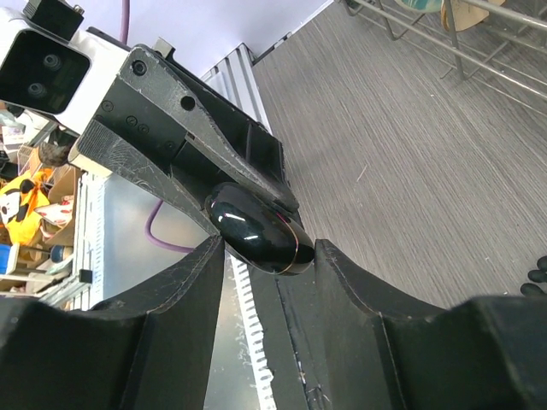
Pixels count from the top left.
Camera distance of the case at [256, 231]?
Options: 19.8 centimeters | 29.0 centimeters | 13.6 centimeters | 9.3 centimeters
13.6 centimeters

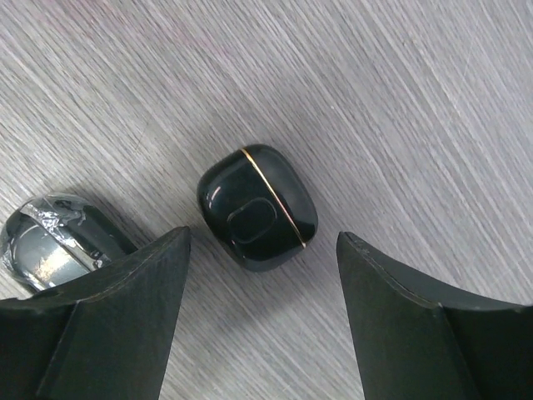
Camera distance of the shut charging case at [256, 207]?
Options: 13.0 centimeters | 5.9 centimeters
13.0 centimeters

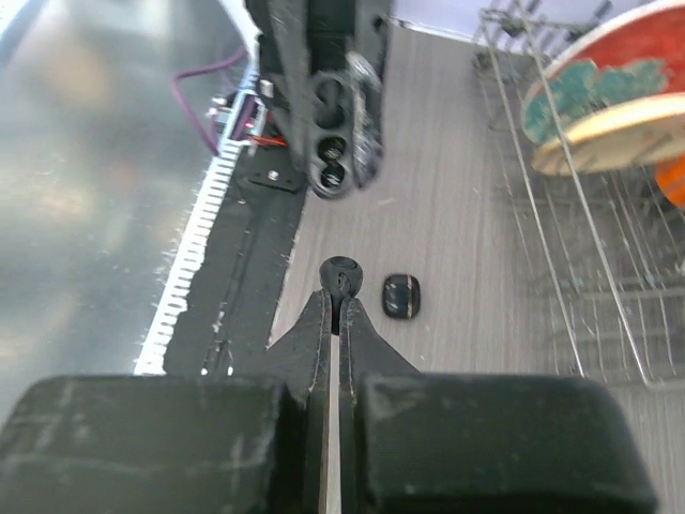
Camera distance of the case at [340, 129]?
Options: 31.7 centimeters | 21.6 centimeters
21.6 centimeters

